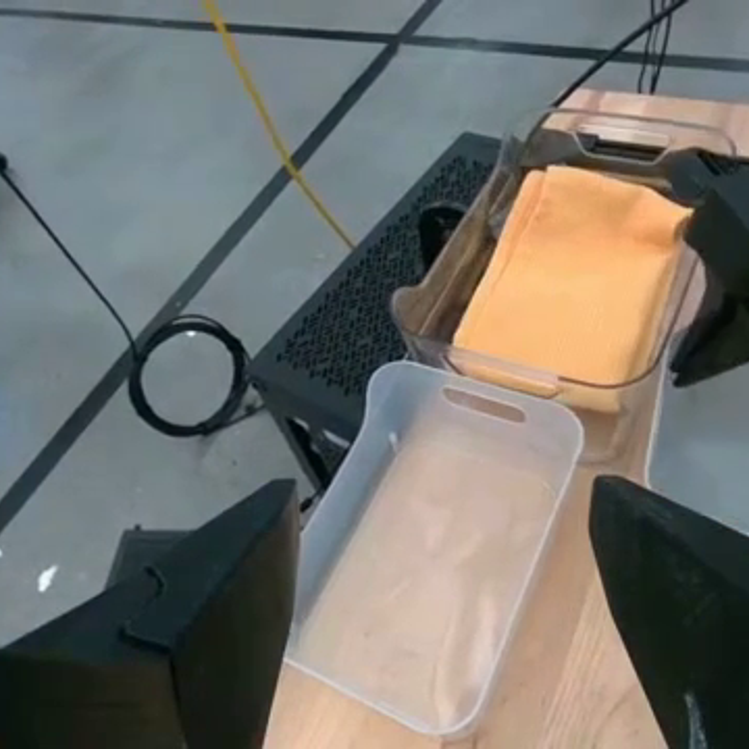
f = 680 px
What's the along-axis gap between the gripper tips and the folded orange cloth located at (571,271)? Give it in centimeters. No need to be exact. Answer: 41 cm
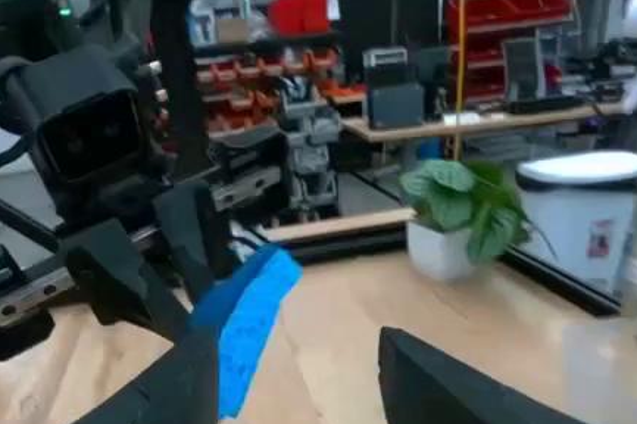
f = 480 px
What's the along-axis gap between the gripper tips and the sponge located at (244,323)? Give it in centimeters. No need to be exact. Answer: 4 cm
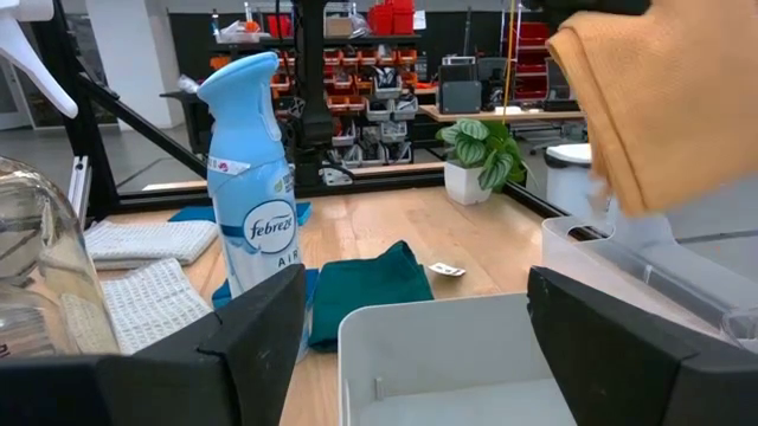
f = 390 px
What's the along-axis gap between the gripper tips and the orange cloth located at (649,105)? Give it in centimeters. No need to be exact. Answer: 20 cm
